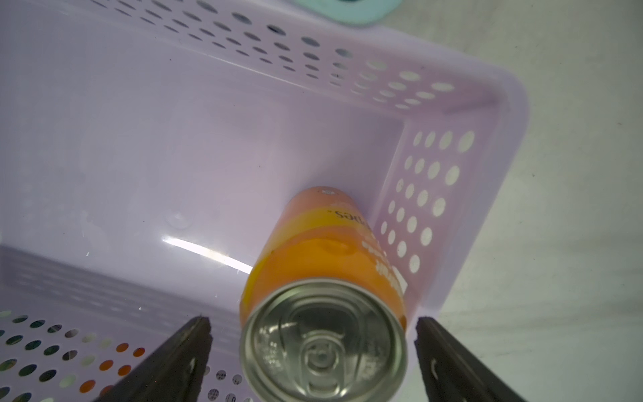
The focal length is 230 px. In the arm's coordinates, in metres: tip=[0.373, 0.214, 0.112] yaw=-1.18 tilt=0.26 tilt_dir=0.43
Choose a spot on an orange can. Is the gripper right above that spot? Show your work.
Orange can: pixel (323, 251)
Spot straight below the gripper: (315, 329)
Offset right in the picture ≈ 0.003 m
Offset up in the picture ≈ 0.038 m
Picture right, in the arm's axes = (cos(yaw), sin(yaw)) = (cos(-1.18), sin(-1.18)) = (0.381, -0.925)
Picture up, in the arm's axes = (-sin(yaw), cos(yaw)) = (0.925, 0.381)
Move = offset right × picture right + offset up × picture up = 0.003 × (0.381, -0.925) + 0.038 × (0.925, 0.381) = (0.036, 0.012) m
New position = tip + move = (0.373, 0.214) + (0.036, 0.012) = (0.409, 0.226) m
Length of the move = √(0.036² + 0.012²) = 0.038 m
Lined up (within 0.02 m)? 0.038 ≥ 0.02, so no
